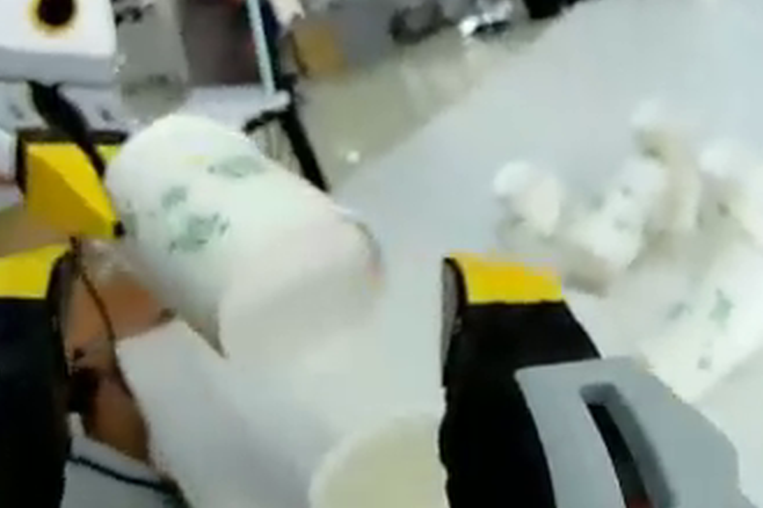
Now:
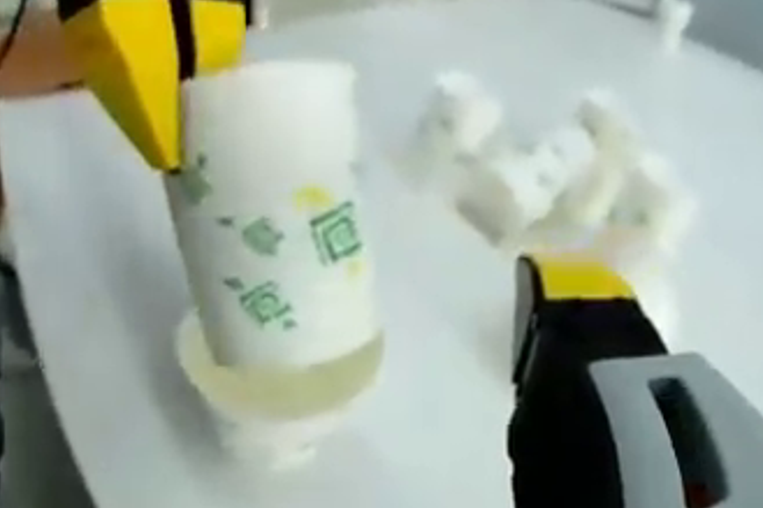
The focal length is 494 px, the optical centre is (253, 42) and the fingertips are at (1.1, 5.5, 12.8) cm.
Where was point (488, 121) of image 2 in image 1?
[552, 197]
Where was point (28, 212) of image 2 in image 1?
[169, 427]
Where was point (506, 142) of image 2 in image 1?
[580, 203]
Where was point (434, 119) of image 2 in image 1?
[507, 220]
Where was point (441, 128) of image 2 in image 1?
[516, 225]
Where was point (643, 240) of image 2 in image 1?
[735, 234]
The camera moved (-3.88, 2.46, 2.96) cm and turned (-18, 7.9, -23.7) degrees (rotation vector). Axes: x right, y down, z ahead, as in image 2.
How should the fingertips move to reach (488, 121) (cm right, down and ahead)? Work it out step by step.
Match in image 1: (552, 197)
Lens distortion: too large to triangulate
Estimated depth ≈ 31.6 cm
Right of the camera ≈ 16.4 cm
Down from the camera ≈ 5.6 cm
From the fingertips = (right, down, depth) − fingertips = (16.4, 5.6, 31.6) − (1.1, 5.5, 12.8) = (15.3, 0.1, 18.8) cm
Would closing now pinch that exact spot? no
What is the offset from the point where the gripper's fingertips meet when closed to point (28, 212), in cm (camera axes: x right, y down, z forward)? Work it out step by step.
Match in image 1: (169, 427)
Lens distortion: too large to triangulate
Estimated depth ≈ 30.1 cm
Right of the camera ≈ -15.5 cm
Down from the camera ≈ 11.7 cm
From the fingertips = (right, down, depth) − fingertips = (-15.5, 11.7, 30.1) − (1.1, 5.5, 12.8) = (-16.6, 6.2, 17.3) cm
Would closing now pinch that exact spot? no
